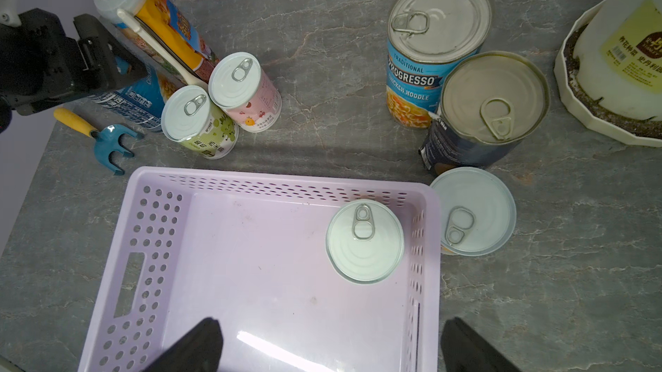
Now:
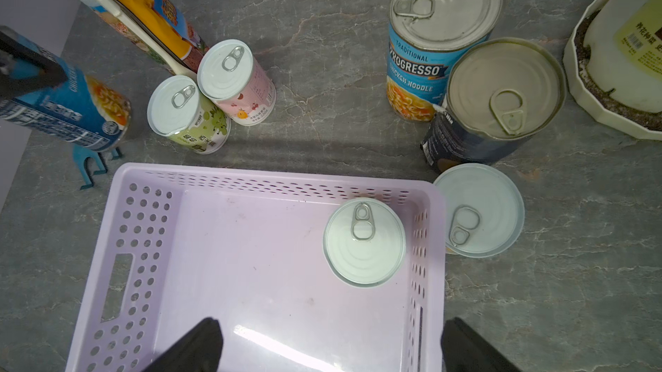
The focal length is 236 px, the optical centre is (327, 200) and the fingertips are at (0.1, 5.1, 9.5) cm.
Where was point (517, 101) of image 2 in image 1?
[505, 109]
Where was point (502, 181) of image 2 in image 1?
[495, 183]
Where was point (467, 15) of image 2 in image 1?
[459, 30]
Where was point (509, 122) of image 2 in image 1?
[499, 128]
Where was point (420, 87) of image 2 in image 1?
[417, 96]
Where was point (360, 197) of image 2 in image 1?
[360, 199]
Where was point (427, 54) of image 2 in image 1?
[423, 66]
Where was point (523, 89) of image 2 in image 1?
[511, 97]
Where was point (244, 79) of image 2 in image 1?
[252, 89]
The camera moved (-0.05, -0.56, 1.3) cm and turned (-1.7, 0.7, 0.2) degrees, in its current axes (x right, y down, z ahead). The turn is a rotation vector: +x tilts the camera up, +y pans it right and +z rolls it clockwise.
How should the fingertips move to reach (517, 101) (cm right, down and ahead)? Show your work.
In image 1: (505, 109)
Lens distortion: small
With the camera's turn undone = (505, 109) rotated by (1.7, -0.7, -0.2) degrees = (502, 101)
Shift in x = 502 - 517 = -15 px
Pixels from centre = 502 - 327 = 175 px
Depth = (focal length × move right - pixels from centre × move ahead) / shift = (236 × (-0.05) - 175 × 1.3) / (-15) = (-11.8 - 227.5) / (-15) = -239.3 / (-15) = 16.0 cm
Right of the camera ≈ 12.9 cm
Down from the camera ≈ -6.3 cm
Offset = (right, down, depth) - fingertips = (12.9, -6.3, 16.0) - (0.1, 5.1, 9.5) = (12.8, -11.4, 6.5) cm
Between the fingers? no
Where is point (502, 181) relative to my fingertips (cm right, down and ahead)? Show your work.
In image 1: (495, 183)
Lens distortion: small
With the camera's turn undone = (495, 183) rotated by (1.7, -0.7, -0.2) degrees = (491, 176)
Shift in x = 491 - 502 = -11 px
Pixels from centre = 491 - 327 = 164 px
Depth = (focal length × move right - pixels from centre × move ahead) / shift = (236 × (-0.05) - 164 × 1.3) / (-11) = (-11.8 - 213.2) / (-11) = -225 / (-11) = 20.5 cm
Right of the camera ≈ 15.2 cm
Down from the camera ≈ -1.5 cm
Offset = (right, down, depth) - fingertips = (15.2, -1.5, 20.5) - (0.1, 5.1, 9.5) = (15.1, -6.6, 11.0) cm
Between the fingers? no
